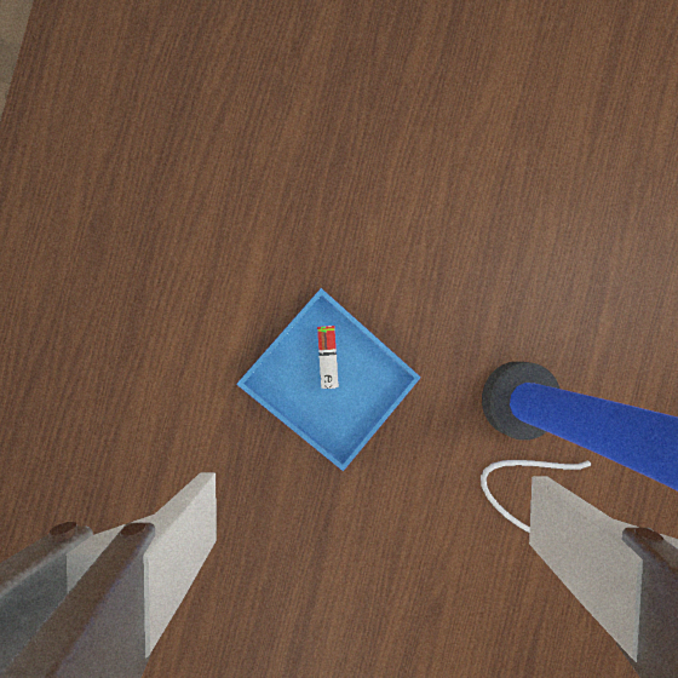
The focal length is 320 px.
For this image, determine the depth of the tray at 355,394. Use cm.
35.5cm.
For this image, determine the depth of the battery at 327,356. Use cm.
33.1cm.
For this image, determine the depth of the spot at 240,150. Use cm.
33.6cm.
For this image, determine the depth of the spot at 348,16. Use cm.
34.8cm.
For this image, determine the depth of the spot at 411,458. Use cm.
36.8cm.
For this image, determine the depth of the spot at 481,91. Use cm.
37.0cm.
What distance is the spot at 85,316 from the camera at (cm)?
31.9cm.
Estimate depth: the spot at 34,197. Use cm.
31.1cm.
